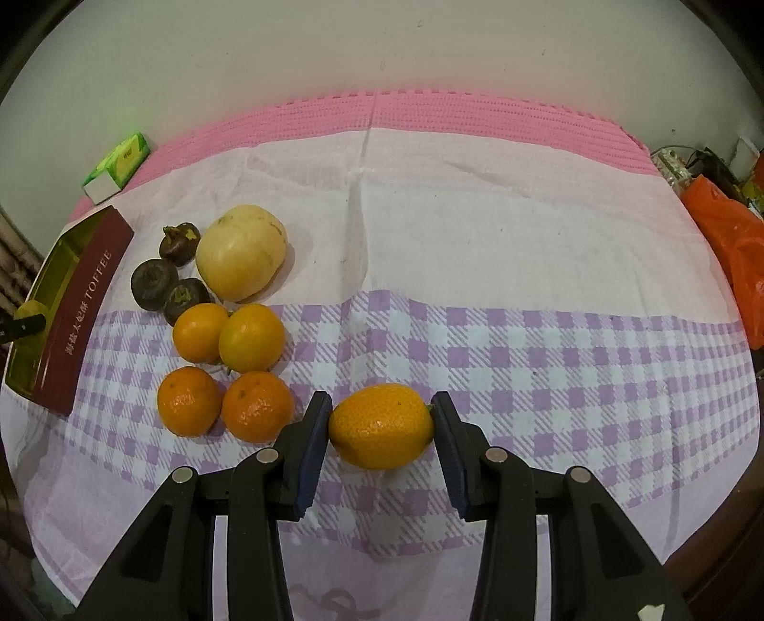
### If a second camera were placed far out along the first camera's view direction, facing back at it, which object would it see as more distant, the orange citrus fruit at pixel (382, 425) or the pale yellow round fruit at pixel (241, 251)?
the orange citrus fruit

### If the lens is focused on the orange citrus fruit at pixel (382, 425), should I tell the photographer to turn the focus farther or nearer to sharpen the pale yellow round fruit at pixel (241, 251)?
farther

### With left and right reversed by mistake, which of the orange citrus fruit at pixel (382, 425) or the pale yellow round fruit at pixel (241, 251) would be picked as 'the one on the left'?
the orange citrus fruit

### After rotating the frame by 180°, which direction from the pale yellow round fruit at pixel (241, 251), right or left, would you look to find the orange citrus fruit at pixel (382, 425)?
left

